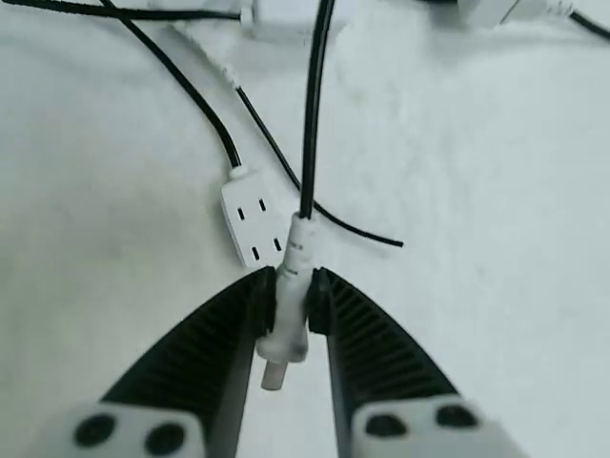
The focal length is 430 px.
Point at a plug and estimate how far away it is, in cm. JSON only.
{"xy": [251, 215], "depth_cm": 22.3}
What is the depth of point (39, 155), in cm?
24.7
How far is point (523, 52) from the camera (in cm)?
25.2
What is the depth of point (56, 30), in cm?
25.3
